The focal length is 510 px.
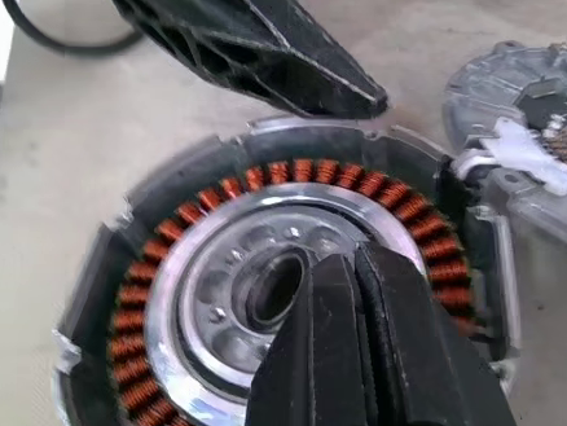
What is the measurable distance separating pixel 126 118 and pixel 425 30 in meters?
0.12

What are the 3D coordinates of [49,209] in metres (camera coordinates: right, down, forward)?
(-0.076, -0.001, 0.170)

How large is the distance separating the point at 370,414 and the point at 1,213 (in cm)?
15.9

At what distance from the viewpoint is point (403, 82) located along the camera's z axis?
180 mm

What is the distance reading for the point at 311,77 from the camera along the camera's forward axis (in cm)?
10.0

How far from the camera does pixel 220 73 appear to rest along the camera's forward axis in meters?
0.12

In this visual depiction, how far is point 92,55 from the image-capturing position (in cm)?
21.7

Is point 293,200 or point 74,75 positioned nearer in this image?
point 293,200

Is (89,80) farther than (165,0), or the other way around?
(89,80)

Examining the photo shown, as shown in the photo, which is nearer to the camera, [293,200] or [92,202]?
[293,200]

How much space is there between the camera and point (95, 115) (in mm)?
194

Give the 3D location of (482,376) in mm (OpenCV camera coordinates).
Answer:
(24, 20, 61)

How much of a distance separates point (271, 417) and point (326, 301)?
1.9 cm

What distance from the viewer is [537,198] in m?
0.10

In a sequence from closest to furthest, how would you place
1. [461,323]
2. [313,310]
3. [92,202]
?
1. [313,310]
2. [461,323]
3. [92,202]

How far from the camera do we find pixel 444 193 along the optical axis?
0.393ft

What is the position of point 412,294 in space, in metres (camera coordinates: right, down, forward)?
(0.018, 0.011, 0.070)

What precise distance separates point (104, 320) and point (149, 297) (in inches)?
0.59

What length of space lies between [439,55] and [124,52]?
0.13m

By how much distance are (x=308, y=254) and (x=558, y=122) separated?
7.6 centimetres

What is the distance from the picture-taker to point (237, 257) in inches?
4.43

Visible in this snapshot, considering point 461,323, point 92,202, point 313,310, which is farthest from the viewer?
point 92,202

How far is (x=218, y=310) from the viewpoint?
104 mm
